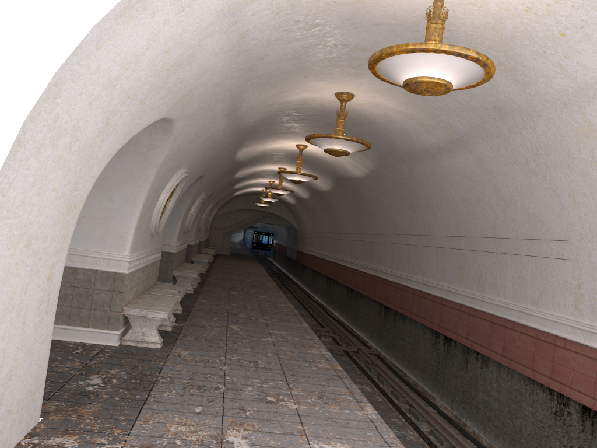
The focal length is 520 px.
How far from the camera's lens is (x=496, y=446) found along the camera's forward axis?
781 centimetres

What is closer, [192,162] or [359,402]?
[359,402]

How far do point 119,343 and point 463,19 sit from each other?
5737 millimetres

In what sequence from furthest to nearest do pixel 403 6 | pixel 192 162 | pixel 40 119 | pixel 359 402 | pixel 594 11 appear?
1. pixel 192 162
2. pixel 359 402
3. pixel 403 6
4. pixel 594 11
5. pixel 40 119

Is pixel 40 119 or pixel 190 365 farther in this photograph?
pixel 190 365

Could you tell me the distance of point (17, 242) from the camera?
320 centimetres

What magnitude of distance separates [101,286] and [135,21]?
15.2ft

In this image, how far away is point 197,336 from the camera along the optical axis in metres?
8.18

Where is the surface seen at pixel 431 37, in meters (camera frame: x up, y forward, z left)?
(1.50, 4.16, -1.07)

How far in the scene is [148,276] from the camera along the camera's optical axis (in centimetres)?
895

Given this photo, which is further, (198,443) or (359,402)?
(359,402)

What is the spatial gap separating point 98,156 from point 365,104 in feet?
16.4

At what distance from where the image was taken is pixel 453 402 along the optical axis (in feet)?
30.7

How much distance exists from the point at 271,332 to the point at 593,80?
652cm

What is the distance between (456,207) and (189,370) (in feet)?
17.9

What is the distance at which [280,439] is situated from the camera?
4.51 metres

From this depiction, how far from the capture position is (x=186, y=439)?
4.24 m

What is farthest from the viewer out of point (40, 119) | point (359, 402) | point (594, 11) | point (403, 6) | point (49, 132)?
point (359, 402)

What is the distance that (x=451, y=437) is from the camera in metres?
7.73

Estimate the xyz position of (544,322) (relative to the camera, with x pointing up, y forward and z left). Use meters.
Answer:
(-1.32, 6.89, -3.28)

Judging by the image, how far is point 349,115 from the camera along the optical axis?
9026mm

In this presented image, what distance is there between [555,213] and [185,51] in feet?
16.1

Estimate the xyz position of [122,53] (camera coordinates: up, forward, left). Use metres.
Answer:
(1.08, 3.29, 1.12)
